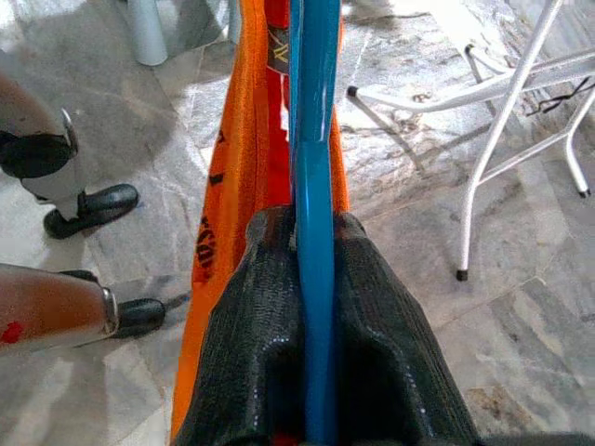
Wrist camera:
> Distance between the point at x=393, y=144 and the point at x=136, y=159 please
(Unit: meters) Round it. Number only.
0.66
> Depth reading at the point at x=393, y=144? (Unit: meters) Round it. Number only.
1.04
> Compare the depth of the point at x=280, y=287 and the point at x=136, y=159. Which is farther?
point at x=136, y=159
